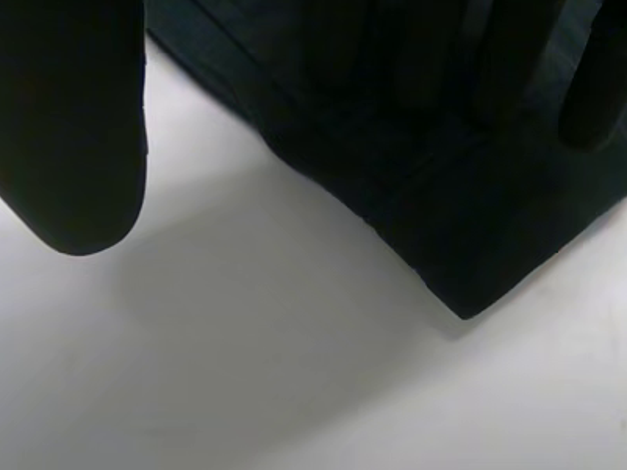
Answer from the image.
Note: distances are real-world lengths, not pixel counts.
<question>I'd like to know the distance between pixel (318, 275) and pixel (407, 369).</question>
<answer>around 1.4in</answer>
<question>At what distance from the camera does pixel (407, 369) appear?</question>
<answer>around 6.6in</answer>
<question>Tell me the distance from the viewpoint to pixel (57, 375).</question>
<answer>around 6.0in</answer>
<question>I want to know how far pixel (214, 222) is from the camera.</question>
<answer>around 6.8in</answer>
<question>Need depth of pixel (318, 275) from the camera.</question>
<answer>around 6.9in</answer>
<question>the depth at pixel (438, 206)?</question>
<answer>around 7.5in</answer>
